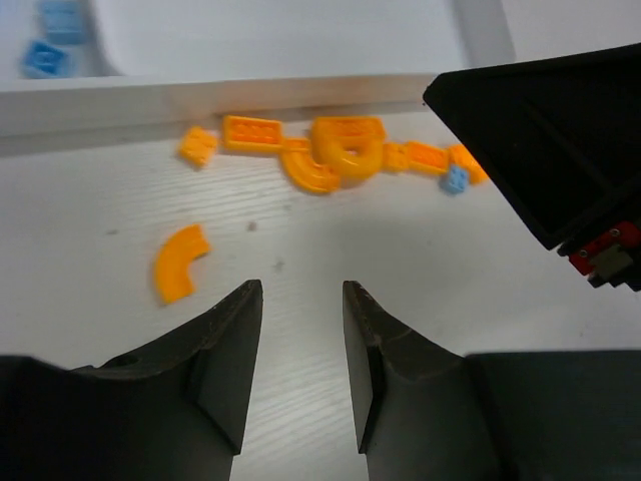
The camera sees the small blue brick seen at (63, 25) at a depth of 18.6 cm.
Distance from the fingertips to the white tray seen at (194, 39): 16.1 cm.
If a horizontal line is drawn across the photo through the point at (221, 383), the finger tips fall above it.
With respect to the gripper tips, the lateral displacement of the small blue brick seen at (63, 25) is 11.8 cm to the left.
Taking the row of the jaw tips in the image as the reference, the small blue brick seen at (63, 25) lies above it.
